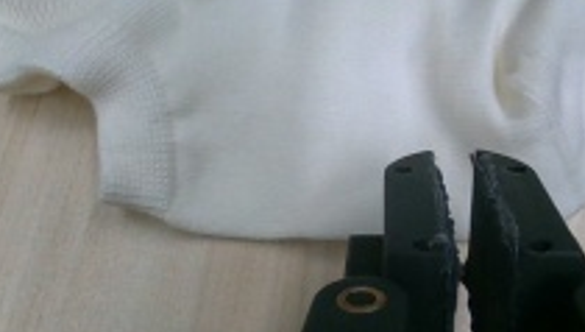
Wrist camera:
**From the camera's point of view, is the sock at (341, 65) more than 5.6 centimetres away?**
yes

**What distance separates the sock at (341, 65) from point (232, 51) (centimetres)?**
2.5 centimetres

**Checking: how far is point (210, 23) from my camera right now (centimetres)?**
14.3 centimetres

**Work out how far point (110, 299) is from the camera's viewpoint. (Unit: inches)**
5.1 inches

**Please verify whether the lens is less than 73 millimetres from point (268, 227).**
no

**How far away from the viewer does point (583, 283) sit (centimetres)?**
6.8 centimetres

